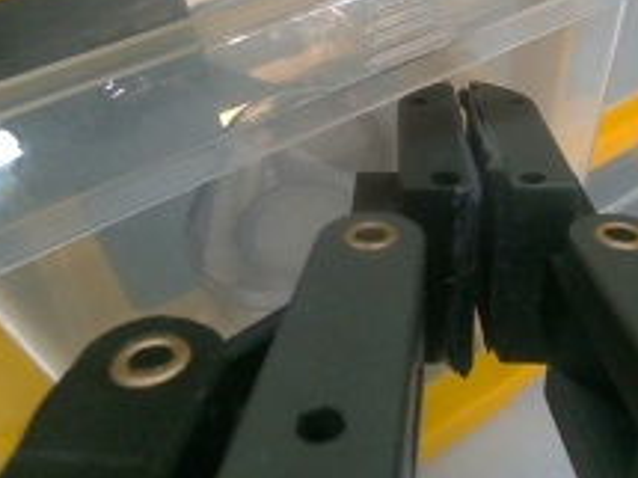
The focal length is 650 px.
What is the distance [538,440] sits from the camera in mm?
235

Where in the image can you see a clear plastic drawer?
[235, 90]

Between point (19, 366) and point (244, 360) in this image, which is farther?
point (19, 366)

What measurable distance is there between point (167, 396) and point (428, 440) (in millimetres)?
178

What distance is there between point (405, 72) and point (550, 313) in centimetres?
4.6

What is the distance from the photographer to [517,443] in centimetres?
23.6

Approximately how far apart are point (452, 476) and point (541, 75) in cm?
15.5

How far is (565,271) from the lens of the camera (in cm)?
7.8

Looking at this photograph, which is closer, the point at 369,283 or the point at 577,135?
the point at 369,283

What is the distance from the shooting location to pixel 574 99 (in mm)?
148

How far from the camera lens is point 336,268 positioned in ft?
0.25

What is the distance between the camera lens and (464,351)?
9.7 centimetres

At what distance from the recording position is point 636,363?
0.06 meters

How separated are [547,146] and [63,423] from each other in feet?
0.24

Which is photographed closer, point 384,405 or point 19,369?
point 384,405

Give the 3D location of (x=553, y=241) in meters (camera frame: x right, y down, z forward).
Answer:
(0.033, 0.000, 0.087)

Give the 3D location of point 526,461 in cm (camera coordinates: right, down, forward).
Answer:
(7.6, 8.1, 23.2)

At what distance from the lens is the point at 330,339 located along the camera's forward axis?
66 millimetres
